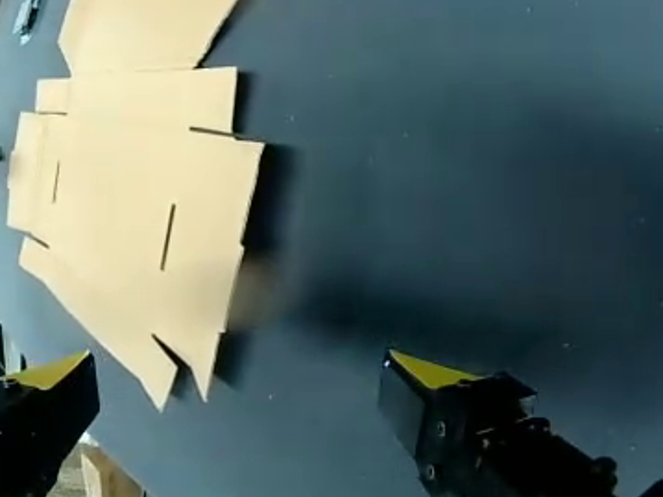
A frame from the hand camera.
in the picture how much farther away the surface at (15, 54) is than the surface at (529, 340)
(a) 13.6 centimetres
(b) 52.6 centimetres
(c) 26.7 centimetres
c
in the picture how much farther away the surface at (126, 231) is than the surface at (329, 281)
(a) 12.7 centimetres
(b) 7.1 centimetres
b
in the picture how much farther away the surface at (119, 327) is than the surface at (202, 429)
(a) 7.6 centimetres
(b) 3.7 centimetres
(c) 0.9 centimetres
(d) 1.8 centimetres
b
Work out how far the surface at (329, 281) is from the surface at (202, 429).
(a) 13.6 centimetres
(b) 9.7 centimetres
a
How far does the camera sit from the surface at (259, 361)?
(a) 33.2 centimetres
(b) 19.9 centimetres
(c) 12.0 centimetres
b
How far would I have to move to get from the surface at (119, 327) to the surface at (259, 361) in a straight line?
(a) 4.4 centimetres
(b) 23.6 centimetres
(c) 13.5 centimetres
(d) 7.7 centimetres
c
